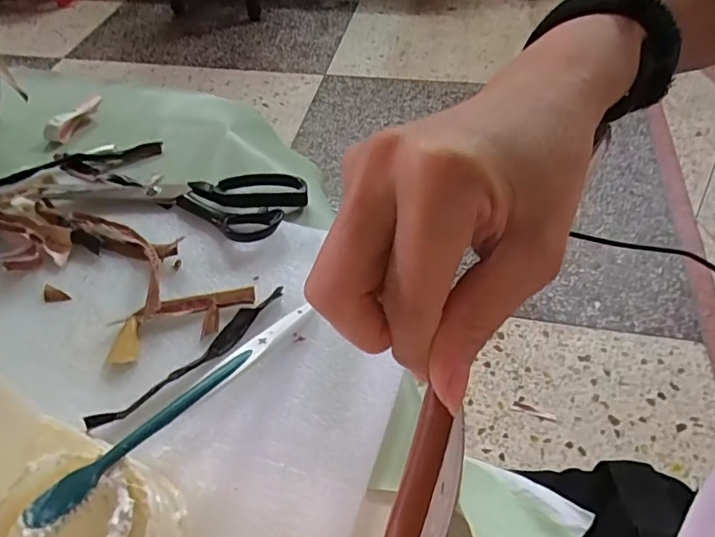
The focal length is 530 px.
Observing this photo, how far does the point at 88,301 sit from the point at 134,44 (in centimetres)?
211.1

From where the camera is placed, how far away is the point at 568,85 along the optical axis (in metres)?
0.18

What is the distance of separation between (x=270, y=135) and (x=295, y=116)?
1240mm

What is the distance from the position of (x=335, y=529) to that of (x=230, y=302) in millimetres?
155

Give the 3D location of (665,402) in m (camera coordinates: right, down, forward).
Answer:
(0.603, 0.263, 1.046)

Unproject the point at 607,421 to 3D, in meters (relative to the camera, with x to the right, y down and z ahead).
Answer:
(0.482, 0.295, 1.029)

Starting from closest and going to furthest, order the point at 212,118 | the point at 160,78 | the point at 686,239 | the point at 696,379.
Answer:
the point at 212,118 < the point at 696,379 < the point at 686,239 < the point at 160,78

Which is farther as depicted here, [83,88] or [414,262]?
[83,88]

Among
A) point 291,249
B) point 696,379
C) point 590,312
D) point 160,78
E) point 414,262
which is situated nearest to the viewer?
point 414,262

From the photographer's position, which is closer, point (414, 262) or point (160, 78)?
point (414, 262)

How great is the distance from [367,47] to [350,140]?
23.48 inches

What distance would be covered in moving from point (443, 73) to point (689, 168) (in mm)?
853

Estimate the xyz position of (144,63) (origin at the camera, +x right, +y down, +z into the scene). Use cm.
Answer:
(-82.6, -79.4, 206.5)

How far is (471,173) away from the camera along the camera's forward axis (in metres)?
0.14

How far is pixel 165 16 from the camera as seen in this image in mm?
2290

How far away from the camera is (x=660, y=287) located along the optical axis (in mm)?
1228

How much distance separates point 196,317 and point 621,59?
0.27 meters

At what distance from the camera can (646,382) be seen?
108.0 centimetres

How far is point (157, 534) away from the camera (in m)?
0.23

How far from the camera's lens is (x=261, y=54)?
2.01 metres

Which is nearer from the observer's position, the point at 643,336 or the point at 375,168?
the point at 375,168

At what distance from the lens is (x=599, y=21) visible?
209 millimetres

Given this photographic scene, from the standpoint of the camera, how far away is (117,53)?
2.09 m
